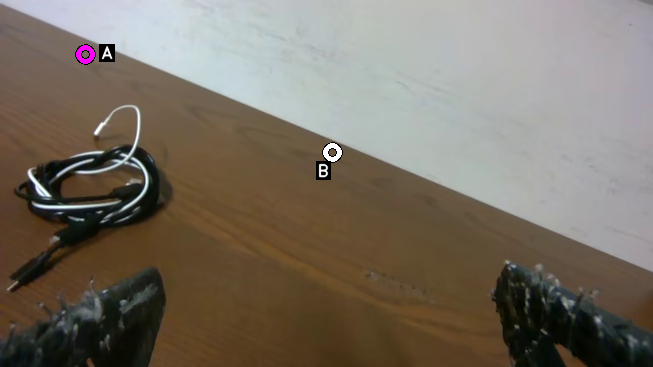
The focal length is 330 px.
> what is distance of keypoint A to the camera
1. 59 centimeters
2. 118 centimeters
1
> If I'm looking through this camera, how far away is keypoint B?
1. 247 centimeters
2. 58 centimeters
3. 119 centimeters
2
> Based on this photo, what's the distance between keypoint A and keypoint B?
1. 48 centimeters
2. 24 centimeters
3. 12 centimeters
1
